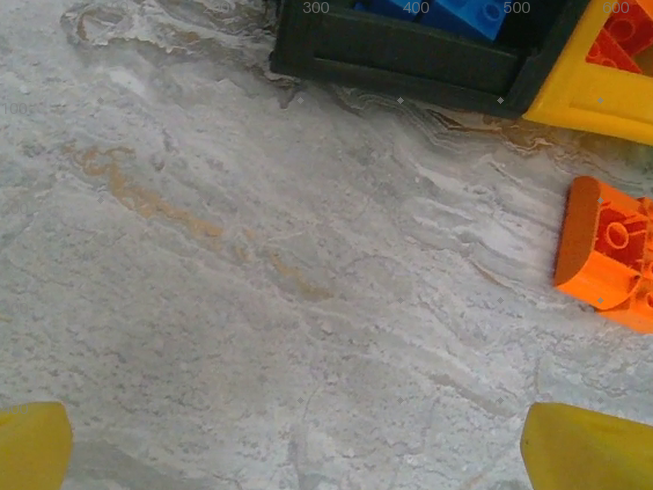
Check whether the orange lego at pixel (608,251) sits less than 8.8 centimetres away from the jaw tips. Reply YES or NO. NO
